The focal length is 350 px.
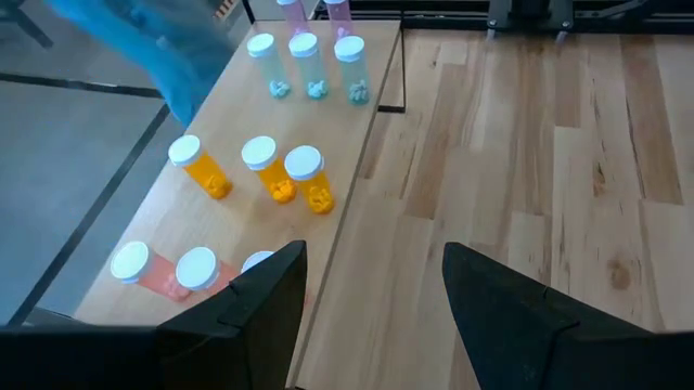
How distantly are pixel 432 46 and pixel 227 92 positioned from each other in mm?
380

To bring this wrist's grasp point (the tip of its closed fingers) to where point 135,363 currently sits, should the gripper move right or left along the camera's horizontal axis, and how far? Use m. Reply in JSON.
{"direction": "left", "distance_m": 0.031}

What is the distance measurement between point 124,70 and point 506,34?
2.532 metres

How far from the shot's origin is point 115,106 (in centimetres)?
213.3

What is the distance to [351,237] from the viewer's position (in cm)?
44.5

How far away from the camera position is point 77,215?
1.727m

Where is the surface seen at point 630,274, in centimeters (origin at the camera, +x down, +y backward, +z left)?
(8.1, -36.6, -29.6)

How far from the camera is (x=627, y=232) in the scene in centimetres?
38.8

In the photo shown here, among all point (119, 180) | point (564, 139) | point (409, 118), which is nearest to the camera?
point (564, 139)

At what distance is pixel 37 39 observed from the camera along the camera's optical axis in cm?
266.7

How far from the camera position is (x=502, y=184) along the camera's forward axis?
17.55 inches

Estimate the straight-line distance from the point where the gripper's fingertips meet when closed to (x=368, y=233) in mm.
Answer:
335

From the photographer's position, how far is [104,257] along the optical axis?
156.5 cm

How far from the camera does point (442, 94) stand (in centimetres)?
54.4

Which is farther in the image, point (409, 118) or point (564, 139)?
point (409, 118)

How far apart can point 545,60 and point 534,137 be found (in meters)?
0.160

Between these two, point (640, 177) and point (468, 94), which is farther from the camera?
point (468, 94)

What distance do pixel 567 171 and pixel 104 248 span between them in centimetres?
182.9

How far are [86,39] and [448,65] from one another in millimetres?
3129

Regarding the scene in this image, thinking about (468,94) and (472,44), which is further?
(472,44)

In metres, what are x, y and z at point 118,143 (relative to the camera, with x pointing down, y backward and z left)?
(-0.304, -1.949, 1.291)

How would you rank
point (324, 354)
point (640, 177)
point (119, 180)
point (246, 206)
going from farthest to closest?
point (119, 180) > point (640, 177) > point (324, 354) > point (246, 206)

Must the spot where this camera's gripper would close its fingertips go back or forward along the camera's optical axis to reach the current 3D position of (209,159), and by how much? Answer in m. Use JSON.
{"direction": "forward", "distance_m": 0.186}

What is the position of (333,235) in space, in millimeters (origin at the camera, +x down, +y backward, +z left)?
(30, -283, 13)

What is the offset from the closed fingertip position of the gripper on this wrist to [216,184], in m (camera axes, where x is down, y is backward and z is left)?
(-0.031, -0.200, 0.128)

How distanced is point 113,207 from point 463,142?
1.802 metres

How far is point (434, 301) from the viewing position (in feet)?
1.269
